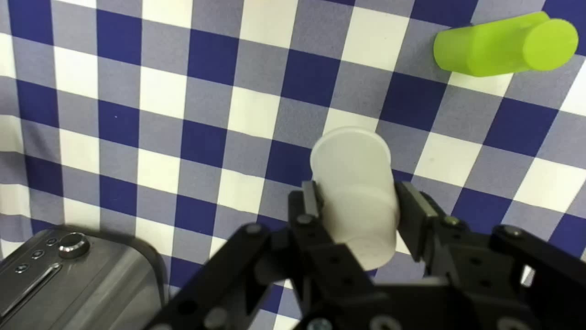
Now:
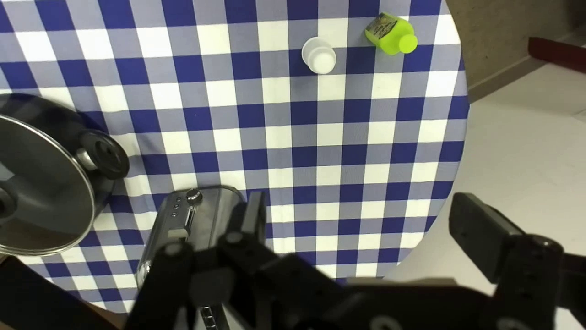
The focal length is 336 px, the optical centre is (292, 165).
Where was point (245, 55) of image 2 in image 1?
[213, 40]
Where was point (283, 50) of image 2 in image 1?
[279, 48]
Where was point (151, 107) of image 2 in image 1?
[50, 85]
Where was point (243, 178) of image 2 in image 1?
[171, 237]
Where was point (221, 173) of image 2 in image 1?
[139, 220]
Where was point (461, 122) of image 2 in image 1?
hidden
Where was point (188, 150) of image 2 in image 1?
[96, 169]
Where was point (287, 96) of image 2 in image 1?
[270, 128]
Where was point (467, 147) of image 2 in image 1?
hidden
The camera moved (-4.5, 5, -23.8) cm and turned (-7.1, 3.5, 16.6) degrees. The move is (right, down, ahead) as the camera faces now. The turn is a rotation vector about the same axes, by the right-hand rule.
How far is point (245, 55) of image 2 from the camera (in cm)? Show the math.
In image 1: (213, 40)
Lens distortion: small
With the camera's turn undone = (213, 40) rotated by (7.1, -3.5, -16.6) degrees = (145, 21)
Shift in x = 145 - 245 = -100 px
Pixels from centre = 145 - 292 = -147 px
Depth = (focal length · move right - pixels from centre · move ahead) / shift = (336 · (-4.5) - (-147) · (-23.8)) / (-100) = (-1512 - 3498.6) / (-100) = -5010.6 / (-100) = 50.1 cm
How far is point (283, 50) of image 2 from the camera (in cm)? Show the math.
In image 1: (279, 48)
Lens distortion: small
With the camera's turn undone = (279, 48) rotated by (7.1, -3.5, -16.6) degrees = (216, 11)
Shift in x = 216 - 283 = -67 px
Pixels from centre = 216 - 292 = -76 px
Depth = (focal length · move right - pixels from centre · move ahead) / shift = (336 · (-4.5) - (-76) · (-23.8)) / (-67) = (-1512 - 1808.8) / (-67) = -3320.8 / (-67) = 49.6 cm
